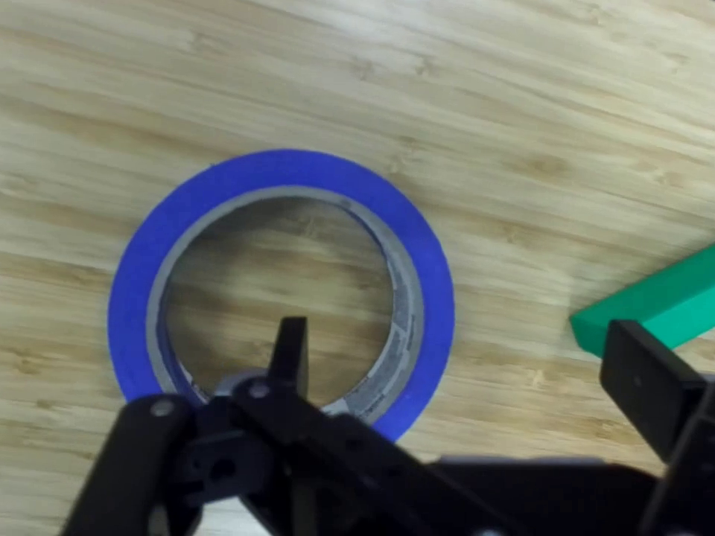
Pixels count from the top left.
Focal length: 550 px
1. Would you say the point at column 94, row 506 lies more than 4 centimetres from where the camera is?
Yes
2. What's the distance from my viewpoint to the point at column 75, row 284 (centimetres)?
17 centimetres
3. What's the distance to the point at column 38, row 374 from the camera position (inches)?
7 inches
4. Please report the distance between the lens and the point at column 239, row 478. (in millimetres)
115 millimetres
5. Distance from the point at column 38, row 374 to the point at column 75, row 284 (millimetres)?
30 millimetres
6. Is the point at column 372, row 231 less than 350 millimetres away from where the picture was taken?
Yes
